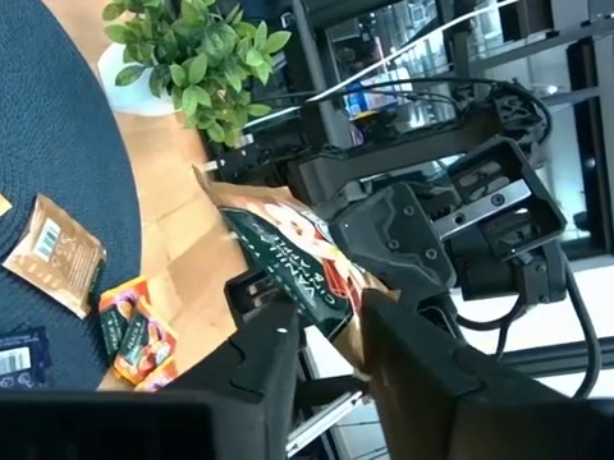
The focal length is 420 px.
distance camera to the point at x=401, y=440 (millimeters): 72
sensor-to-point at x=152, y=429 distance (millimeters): 34
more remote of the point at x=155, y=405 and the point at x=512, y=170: point at x=512, y=170
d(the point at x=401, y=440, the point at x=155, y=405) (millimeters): 52
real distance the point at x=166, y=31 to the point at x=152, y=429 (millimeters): 376
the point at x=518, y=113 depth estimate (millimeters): 441
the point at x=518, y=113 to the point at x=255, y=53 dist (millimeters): 277
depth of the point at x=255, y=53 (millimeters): 359
